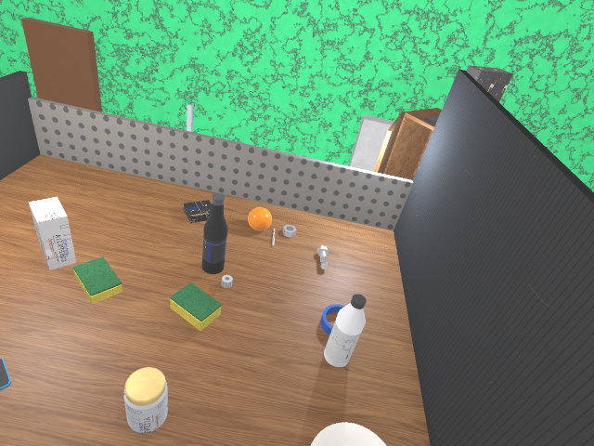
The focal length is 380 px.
Is the camera more than 1100 millimeters away from the jar at x=146, y=400? (Y/N)
Answer: N
i need the depth for the bottle at x=214, y=237
Answer: The camera is 960 millimeters from the bottle at x=214, y=237.
How far away from the viewer does point x=227, y=276 sit?
Answer: Close to 1009 millimeters.
